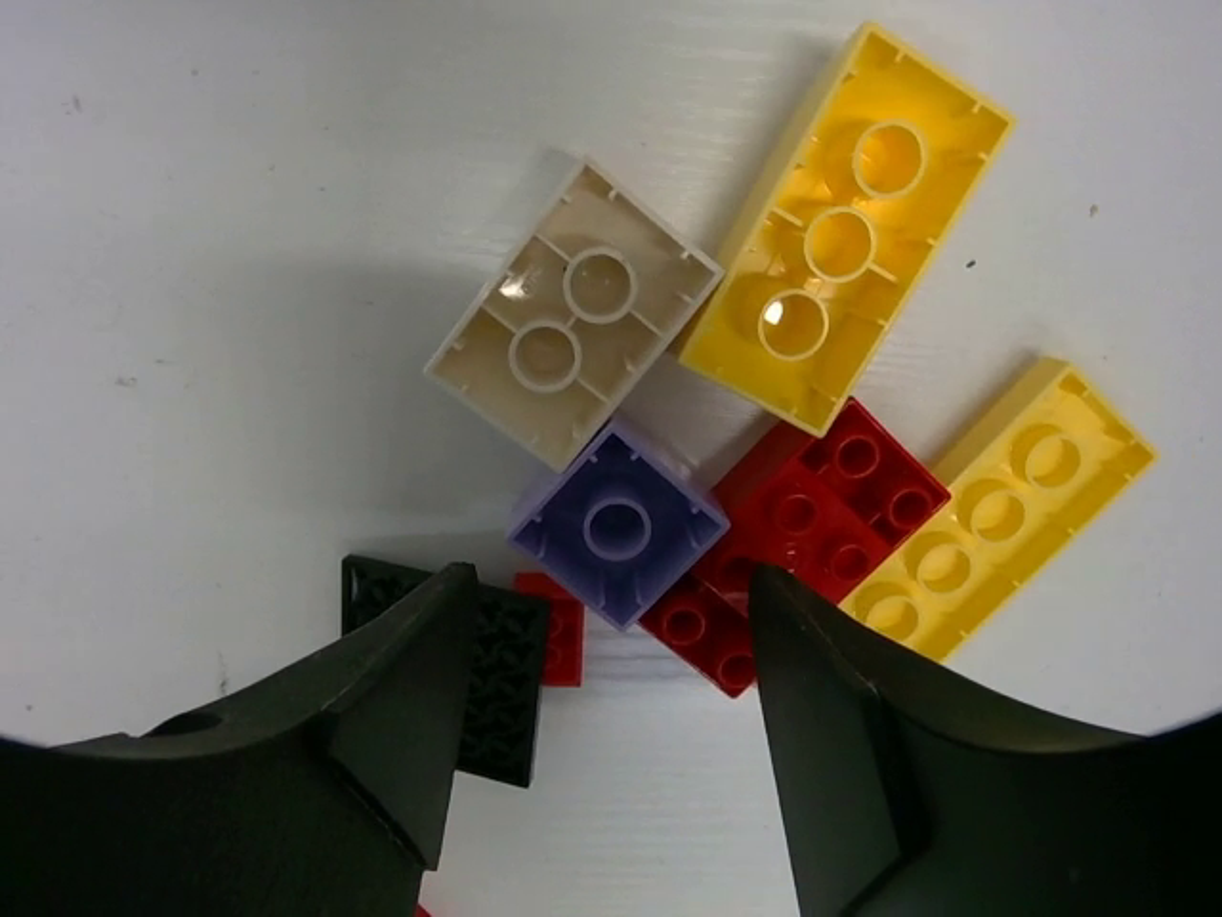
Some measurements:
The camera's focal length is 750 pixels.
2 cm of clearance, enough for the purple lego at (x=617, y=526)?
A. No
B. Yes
A
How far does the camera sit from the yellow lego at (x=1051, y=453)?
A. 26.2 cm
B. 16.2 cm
B
